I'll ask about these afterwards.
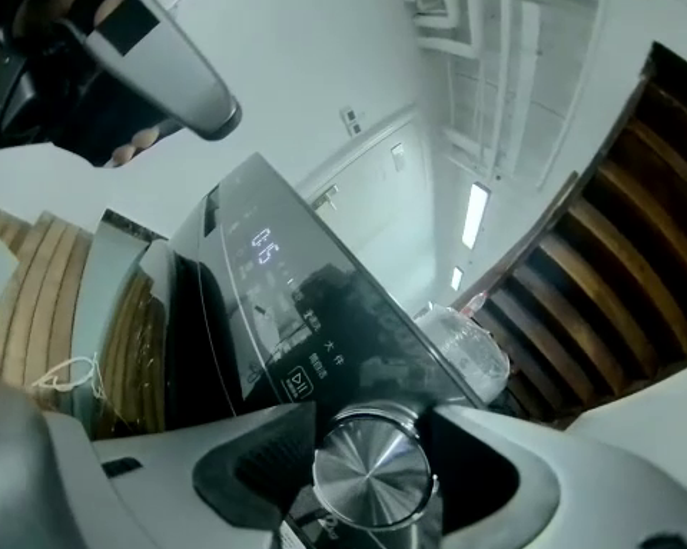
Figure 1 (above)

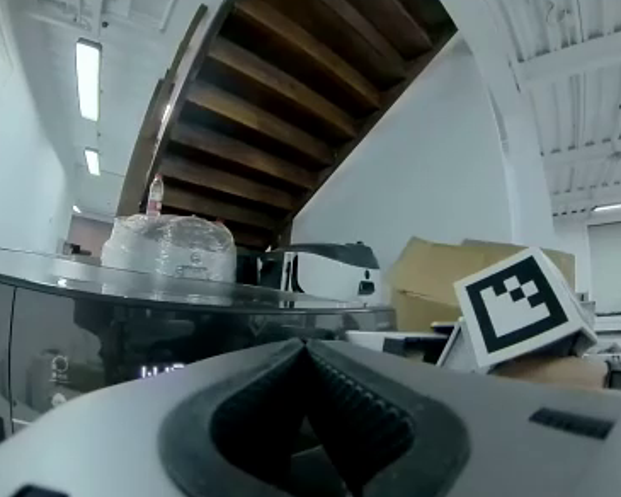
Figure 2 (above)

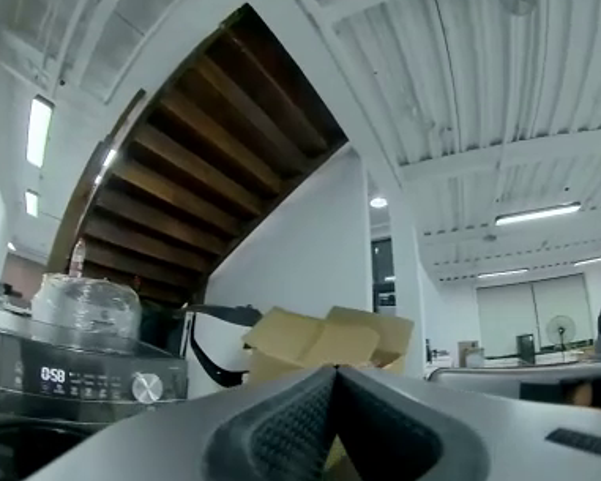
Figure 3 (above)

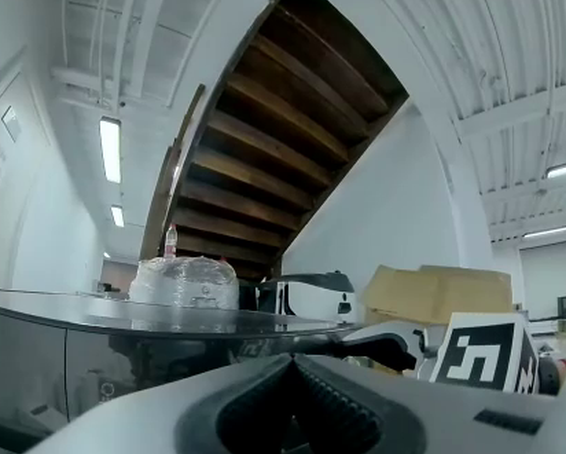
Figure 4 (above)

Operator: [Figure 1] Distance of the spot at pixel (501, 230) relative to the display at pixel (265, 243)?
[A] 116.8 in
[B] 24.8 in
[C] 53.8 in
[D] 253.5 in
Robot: [A]
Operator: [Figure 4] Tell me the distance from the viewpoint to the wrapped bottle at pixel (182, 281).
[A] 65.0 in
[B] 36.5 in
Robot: [B]
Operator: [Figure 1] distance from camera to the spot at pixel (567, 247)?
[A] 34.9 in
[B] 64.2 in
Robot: [A]
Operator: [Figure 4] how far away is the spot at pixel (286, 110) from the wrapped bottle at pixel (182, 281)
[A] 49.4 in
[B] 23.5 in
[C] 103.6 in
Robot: [A]
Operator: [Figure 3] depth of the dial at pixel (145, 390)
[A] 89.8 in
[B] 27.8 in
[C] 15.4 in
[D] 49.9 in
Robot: [C]
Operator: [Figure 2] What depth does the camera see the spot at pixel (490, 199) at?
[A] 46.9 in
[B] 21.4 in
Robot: [A]
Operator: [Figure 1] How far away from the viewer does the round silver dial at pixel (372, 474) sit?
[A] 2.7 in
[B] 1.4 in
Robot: [A]
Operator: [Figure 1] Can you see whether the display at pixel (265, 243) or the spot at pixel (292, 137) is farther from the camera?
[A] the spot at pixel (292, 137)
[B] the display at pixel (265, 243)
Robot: [A]
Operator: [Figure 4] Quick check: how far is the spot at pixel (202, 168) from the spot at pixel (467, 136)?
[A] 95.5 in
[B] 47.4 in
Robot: [A]
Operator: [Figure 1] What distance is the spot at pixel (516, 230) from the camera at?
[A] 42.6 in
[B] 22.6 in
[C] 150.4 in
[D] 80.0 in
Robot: [D]
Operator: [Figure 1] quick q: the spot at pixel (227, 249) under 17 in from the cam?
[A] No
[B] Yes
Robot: [B]
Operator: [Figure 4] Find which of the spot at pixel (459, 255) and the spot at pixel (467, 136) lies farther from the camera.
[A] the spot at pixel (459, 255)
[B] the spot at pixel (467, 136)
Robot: [B]
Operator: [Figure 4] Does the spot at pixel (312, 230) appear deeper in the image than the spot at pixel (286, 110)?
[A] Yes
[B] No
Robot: [A]
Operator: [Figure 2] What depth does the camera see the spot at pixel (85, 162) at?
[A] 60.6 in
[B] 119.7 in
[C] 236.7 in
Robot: [B]
